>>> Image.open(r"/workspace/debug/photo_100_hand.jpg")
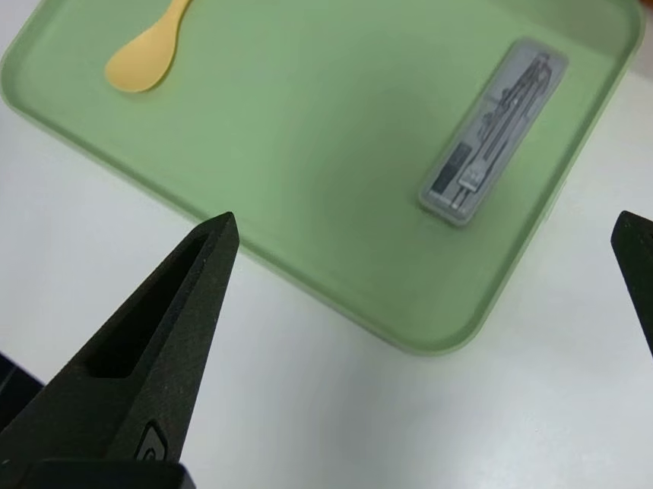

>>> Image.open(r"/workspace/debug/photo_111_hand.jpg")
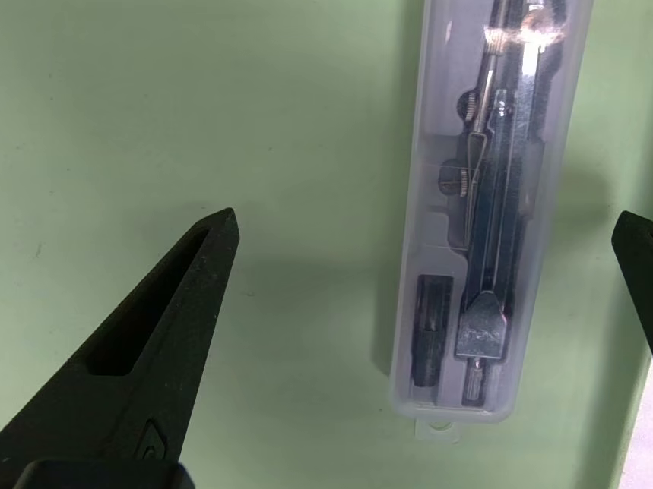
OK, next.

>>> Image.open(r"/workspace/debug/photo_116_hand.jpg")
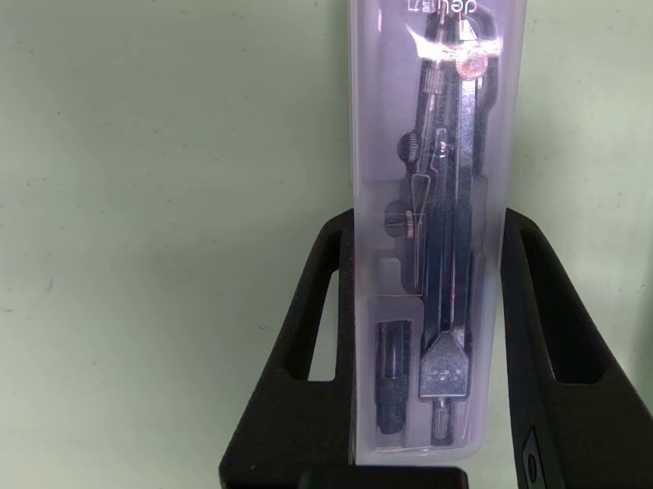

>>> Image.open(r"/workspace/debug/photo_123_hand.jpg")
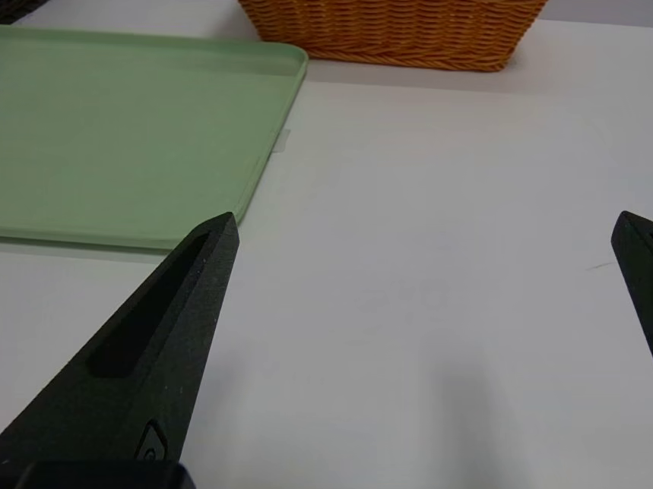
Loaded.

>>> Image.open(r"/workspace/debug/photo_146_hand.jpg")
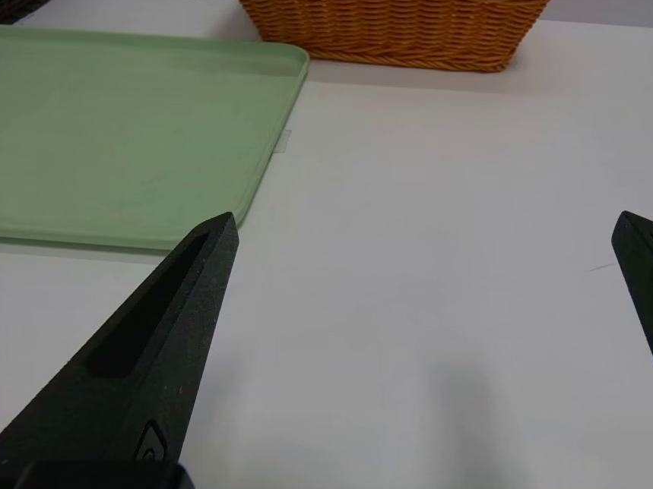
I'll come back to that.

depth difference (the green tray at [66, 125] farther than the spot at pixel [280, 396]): 6 inches
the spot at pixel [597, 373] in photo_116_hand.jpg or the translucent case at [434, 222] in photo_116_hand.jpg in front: The spot at pixel [597, 373] in photo_116_hand.jpg
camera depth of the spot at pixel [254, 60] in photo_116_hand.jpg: 5 inches
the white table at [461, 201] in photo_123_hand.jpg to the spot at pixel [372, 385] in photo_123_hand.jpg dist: 5 inches
